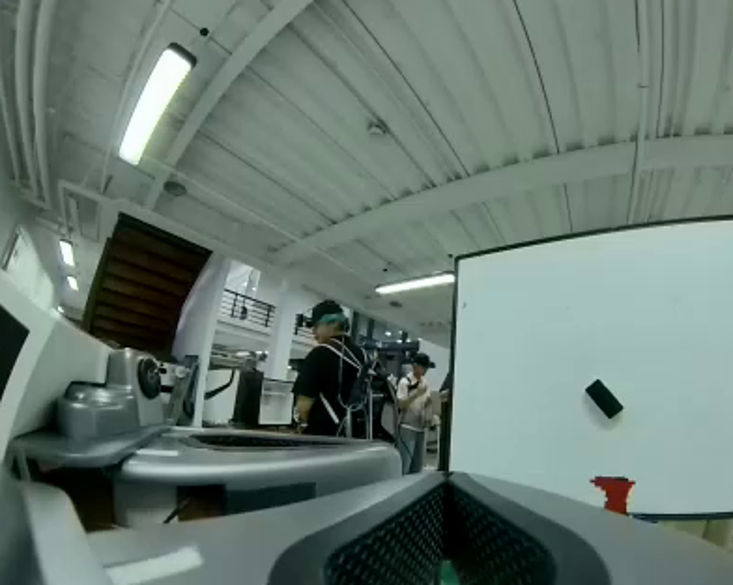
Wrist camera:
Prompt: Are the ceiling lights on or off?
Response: Switched on

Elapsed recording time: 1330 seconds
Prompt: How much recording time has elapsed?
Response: The elapsed recording time is 1330 seconds.

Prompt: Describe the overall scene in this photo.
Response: This is a wide-angle indoor view of a large workspace with a white ribbed ceiling and long lights. Grey machine parts fill the foreground, and a large whiteboard stands on the right. People wearing caps stand in the background near some equipment.

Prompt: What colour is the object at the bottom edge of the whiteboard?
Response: Red

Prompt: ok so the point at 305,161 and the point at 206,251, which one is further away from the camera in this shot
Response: The point at 206,251

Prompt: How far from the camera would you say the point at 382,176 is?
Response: 221 cm

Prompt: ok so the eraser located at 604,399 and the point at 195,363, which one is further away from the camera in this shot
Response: The point at 195,363

